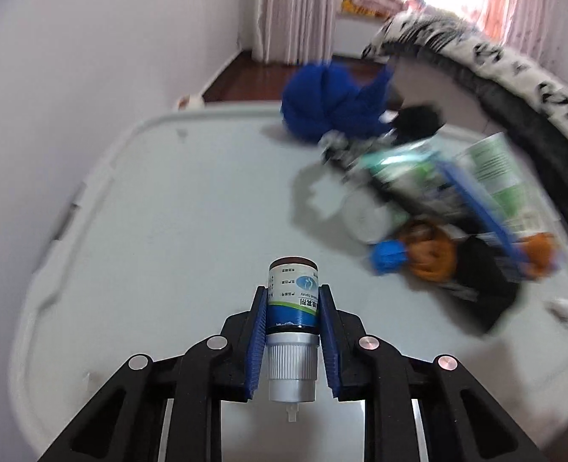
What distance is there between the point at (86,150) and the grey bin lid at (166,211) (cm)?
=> approx 37.1 centimetres
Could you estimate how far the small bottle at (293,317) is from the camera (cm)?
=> Around 10.0 centimetres.
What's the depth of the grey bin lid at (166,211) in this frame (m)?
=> About 0.218 metres from the camera.
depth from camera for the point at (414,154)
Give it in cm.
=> I'd say 22.1 centimetres.
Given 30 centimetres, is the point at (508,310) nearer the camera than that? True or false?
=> true
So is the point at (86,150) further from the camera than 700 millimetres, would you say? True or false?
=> false
